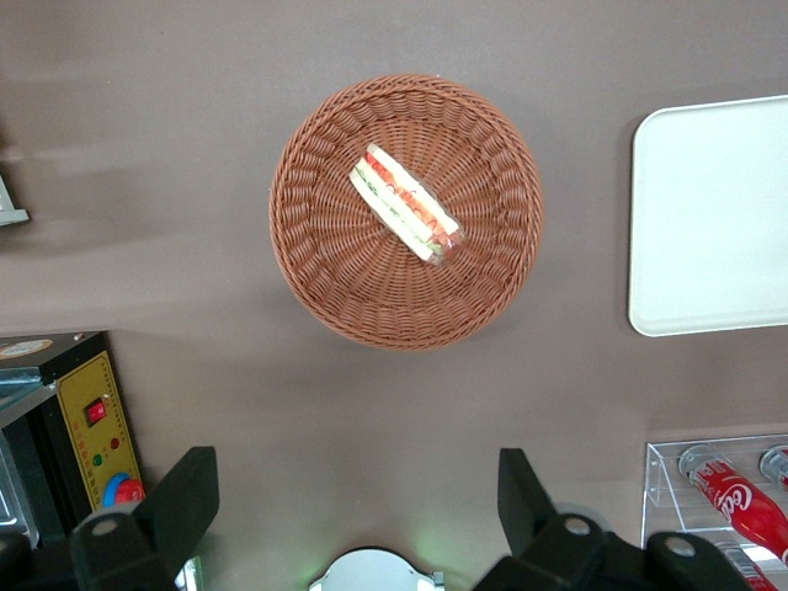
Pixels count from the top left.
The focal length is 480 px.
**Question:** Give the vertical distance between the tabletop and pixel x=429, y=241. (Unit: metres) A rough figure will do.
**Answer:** 0.13

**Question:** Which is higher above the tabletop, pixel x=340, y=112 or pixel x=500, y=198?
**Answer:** pixel x=340, y=112

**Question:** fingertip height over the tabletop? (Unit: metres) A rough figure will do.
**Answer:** 0.43

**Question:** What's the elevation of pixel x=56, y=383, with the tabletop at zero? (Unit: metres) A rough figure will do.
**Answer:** 0.11

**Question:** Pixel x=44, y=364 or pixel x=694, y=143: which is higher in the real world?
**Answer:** pixel x=44, y=364

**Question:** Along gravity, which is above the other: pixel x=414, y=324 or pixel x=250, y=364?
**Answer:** pixel x=414, y=324

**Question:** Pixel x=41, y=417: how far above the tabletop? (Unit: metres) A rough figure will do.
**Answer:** 0.13

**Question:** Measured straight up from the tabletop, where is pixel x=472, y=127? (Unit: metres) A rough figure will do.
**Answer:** 0.03

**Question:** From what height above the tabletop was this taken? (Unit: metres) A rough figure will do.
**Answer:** 0.57

